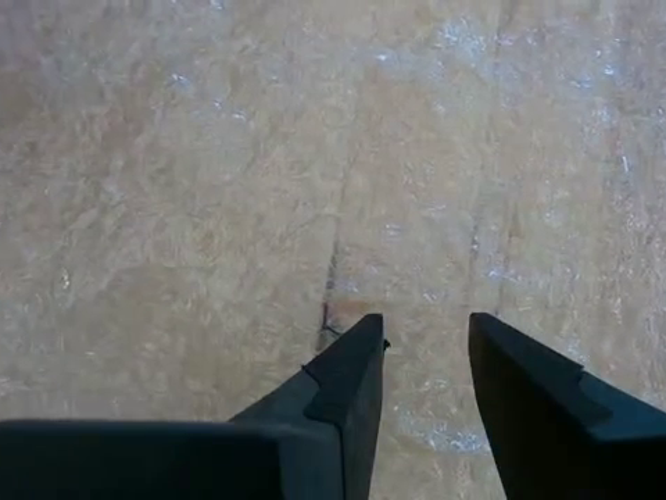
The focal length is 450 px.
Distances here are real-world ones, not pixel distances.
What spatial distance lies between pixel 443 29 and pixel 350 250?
0.260 ft

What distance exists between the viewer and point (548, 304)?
135 millimetres

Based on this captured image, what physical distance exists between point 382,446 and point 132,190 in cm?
10.2

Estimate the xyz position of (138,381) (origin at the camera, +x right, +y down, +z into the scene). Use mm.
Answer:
(-53, 36, 127)

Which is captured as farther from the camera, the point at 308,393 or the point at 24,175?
the point at 24,175

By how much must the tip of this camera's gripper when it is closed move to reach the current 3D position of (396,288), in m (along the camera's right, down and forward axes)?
(-0.001, -0.009, 0.025)

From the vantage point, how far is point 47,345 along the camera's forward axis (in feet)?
0.415

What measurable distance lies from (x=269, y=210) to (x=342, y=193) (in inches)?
0.86

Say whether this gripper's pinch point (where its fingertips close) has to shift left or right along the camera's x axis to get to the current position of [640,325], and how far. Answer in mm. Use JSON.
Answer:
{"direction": "right", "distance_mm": 79}

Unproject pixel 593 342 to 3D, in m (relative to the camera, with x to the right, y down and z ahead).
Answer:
(0.082, 0.029, 0.134)

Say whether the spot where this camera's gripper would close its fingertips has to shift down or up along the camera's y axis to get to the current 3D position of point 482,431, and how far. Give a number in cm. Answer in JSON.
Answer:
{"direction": "down", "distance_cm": 3.4}

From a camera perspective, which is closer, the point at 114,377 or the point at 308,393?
the point at 308,393

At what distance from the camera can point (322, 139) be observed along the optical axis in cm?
13.8

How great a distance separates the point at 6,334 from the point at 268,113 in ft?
0.307

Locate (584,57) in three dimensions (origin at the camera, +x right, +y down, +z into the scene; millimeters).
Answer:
(86, -66, 146)

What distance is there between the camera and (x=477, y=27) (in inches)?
5.73

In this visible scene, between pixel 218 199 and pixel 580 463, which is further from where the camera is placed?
pixel 218 199

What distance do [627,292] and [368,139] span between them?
97mm

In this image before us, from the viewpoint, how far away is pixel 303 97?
0.139 metres

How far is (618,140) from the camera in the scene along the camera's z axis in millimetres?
143

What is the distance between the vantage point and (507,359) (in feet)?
0.253

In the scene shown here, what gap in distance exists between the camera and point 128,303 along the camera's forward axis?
0.423ft

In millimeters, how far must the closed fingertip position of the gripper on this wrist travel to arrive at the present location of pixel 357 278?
30

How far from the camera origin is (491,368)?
0.085 metres

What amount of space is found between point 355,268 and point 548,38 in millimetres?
103
